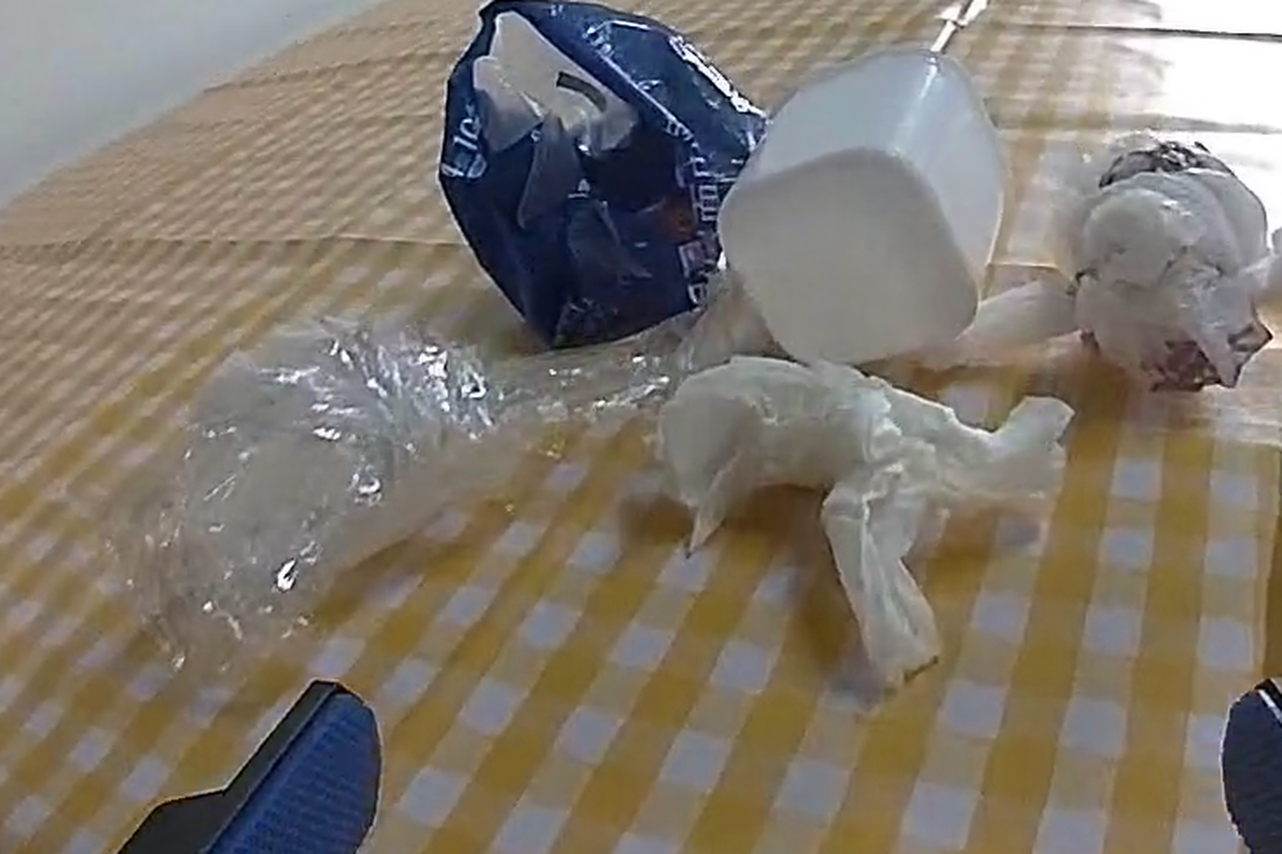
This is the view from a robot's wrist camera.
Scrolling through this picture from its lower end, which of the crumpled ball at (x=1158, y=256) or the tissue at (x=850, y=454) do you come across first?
The tissue.
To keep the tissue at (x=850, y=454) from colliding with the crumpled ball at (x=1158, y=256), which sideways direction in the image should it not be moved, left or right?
Right.
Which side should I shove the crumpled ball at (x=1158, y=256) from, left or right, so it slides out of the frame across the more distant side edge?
Right.
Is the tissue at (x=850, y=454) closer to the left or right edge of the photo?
Right.
